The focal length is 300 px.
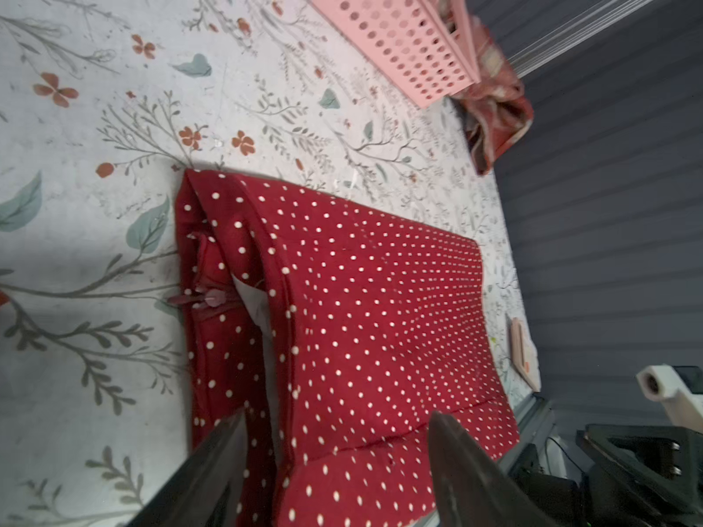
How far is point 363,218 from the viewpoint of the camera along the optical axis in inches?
9.77

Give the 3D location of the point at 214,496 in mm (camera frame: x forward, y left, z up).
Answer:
(65, 31, -49)

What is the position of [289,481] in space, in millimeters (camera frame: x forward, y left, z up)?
(137, 30, -96)

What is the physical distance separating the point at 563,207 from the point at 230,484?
79.9cm

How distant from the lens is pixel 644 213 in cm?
60.0

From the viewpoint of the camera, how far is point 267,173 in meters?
0.205

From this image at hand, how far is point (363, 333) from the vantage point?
0.219 metres

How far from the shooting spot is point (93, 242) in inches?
4.81

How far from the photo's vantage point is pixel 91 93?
132mm

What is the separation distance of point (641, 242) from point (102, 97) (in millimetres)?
813

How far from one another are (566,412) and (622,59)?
0.684m

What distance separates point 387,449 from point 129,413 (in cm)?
15.1

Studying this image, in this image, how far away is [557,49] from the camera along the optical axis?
69.8cm

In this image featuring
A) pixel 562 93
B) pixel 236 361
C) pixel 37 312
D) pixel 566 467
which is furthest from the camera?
pixel 562 93

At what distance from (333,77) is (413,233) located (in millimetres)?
166

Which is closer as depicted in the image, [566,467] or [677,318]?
[677,318]

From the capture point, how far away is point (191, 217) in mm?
150

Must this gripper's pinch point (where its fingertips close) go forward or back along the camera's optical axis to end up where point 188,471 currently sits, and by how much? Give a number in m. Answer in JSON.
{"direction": "back", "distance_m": 0.031}

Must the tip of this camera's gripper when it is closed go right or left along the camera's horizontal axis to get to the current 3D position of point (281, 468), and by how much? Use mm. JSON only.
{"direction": "left", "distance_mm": 28}

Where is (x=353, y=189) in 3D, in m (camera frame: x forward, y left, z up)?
(0.279, 0.000, 0.065)

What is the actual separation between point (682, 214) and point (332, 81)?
2.220ft

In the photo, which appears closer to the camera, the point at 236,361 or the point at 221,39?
the point at 236,361

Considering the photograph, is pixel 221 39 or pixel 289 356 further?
pixel 221 39

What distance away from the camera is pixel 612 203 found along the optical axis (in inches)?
24.85

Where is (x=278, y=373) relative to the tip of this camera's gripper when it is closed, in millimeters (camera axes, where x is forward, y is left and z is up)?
(45, 29, 1)

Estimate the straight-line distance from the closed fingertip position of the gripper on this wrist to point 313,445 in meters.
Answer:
0.073

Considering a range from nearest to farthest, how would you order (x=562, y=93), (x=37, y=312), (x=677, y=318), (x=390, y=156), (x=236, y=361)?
(x=37, y=312) < (x=236, y=361) < (x=390, y=156) < (x=677, y=318) < (x=562, y=93)
